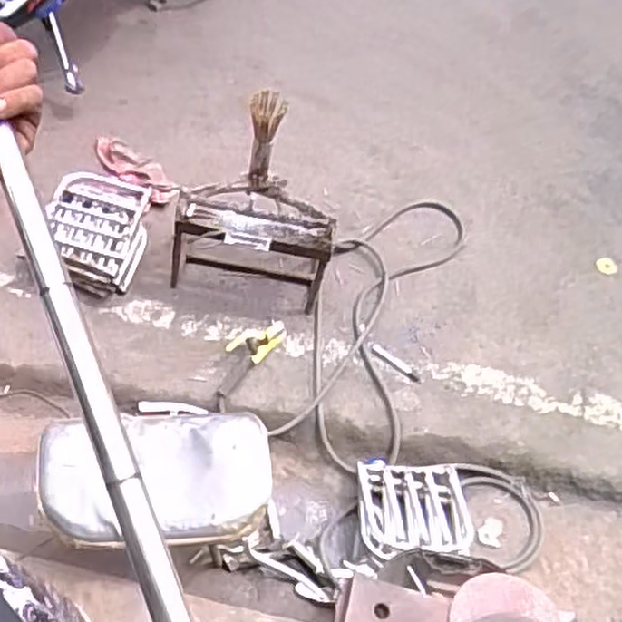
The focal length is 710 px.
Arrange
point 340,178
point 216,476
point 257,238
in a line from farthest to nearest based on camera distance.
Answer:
1. point 340,178
2. point 257,238
3. point 216,476

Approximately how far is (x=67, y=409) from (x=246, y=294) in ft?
1.897

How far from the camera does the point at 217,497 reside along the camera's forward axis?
1.372 m

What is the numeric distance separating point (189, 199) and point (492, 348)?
89.4 cm

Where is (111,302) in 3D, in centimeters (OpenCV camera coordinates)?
(-53.7, -2.2, 187.0)

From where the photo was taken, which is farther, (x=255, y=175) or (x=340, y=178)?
(x=340, y=178)

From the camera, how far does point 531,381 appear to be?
6.433 feet

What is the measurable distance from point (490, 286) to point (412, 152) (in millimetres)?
522

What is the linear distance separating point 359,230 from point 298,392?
0.550 m

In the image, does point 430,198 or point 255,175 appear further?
point 430,198

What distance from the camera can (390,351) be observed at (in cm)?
194.0

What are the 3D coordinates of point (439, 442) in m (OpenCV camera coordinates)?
(0.312, 0.332, 1.820)

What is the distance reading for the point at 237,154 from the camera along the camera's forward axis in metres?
2.254

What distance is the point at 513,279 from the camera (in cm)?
211.8

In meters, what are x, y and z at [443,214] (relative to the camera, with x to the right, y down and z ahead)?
(0.374, -0.272, 2.205)

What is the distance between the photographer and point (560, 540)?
177.5 cm

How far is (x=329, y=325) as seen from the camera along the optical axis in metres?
1.946

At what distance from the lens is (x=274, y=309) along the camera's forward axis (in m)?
1.962

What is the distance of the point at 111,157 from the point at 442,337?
1.109 metres

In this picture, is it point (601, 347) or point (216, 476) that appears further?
point (601, 347)

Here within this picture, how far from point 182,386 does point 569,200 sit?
1313mm

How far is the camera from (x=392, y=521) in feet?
5.518

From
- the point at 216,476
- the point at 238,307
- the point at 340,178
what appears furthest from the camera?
the point at 340,178
